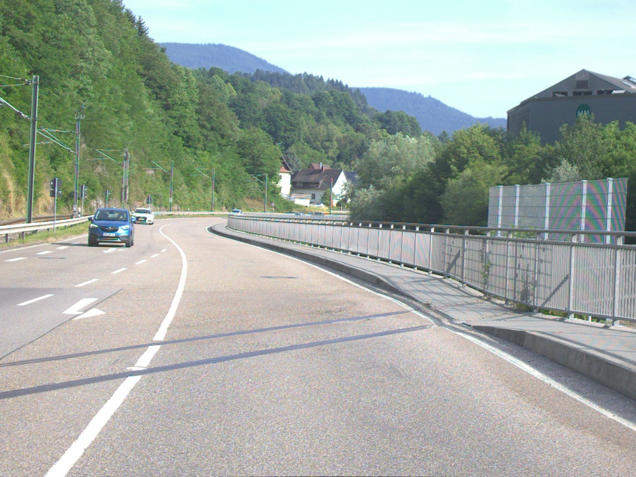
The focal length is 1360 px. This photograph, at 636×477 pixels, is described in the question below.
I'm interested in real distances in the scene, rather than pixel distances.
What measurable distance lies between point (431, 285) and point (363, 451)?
1842cm

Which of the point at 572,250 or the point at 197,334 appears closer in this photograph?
the point at 197,334

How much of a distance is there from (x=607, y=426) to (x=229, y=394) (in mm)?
3345

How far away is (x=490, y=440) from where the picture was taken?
9.51 meters

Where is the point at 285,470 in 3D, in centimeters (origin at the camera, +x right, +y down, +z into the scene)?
(-20, 142, 840)

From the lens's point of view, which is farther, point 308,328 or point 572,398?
point 308,328

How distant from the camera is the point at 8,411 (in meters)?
10.6

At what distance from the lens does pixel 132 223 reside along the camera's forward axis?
56095 mm

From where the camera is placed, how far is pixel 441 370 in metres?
13.6

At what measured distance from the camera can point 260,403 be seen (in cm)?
1120

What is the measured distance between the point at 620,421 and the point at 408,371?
3.38 metres

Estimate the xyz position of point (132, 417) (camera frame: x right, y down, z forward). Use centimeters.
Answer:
(-143, 136, 1048)

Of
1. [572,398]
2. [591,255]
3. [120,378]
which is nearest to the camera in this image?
[572,398]

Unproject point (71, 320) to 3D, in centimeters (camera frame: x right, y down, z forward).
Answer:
(-332, 109, 1839)

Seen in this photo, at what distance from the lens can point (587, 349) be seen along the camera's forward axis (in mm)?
13824

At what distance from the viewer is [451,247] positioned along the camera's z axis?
31.7 m

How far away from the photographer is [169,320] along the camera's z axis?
18723 millimetres

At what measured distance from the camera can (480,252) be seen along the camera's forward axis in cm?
2808

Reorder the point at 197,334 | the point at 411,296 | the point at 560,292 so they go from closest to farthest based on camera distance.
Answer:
the point at 197,334, the point at 560,292, the point at 411,296

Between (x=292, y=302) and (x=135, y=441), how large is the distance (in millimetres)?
13424

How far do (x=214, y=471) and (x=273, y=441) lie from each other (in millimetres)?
1065

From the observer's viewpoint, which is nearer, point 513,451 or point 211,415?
point 513,451

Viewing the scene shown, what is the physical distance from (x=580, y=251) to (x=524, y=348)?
15.9ft
